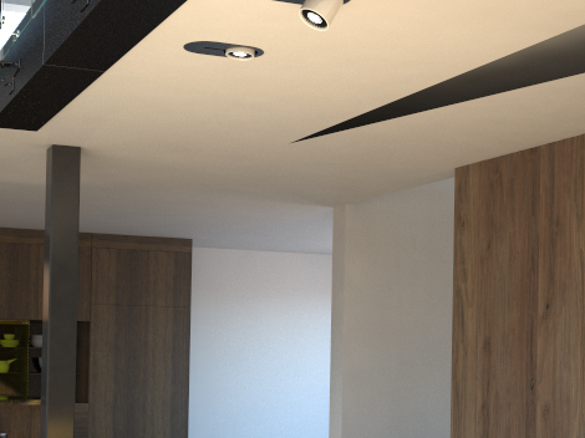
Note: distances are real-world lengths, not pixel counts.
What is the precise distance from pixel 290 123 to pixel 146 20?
200 centimetres

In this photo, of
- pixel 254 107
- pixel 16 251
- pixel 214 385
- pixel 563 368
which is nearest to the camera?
pixel 254 107

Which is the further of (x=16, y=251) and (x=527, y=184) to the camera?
(x=16, y=251)

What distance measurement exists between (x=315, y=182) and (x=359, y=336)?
1.70 metres

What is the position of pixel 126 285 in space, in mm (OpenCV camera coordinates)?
(-1808, 721, 11928)

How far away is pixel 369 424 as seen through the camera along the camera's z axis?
9.18 meters

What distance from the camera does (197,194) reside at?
8879 mm

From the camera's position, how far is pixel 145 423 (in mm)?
11849

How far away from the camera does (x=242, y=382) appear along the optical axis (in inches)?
524

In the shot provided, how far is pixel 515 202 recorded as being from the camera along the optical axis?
6.85 m

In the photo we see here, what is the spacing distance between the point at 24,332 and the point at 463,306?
611cm

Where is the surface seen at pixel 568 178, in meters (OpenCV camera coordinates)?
(1.56, -0.22, 6.42)

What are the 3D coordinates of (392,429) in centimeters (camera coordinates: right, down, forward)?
(85, 178, 925)

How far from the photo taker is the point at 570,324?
20.6ft

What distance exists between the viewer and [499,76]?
637cm

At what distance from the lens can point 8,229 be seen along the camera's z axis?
11.5 metres

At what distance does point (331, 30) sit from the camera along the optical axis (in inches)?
173

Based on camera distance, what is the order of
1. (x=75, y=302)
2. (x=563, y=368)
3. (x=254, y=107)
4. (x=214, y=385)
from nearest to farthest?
(x=254, y=107), (x=563, y=368), (x=75, y=302), (x=214, y=385)

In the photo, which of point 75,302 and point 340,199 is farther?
point 340,199

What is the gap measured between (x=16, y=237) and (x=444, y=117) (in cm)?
669

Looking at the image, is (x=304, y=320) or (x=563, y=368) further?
(x=304, y=320)

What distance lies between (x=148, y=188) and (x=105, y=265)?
347 centimetres

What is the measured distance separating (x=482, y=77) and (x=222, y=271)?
24.2 feet
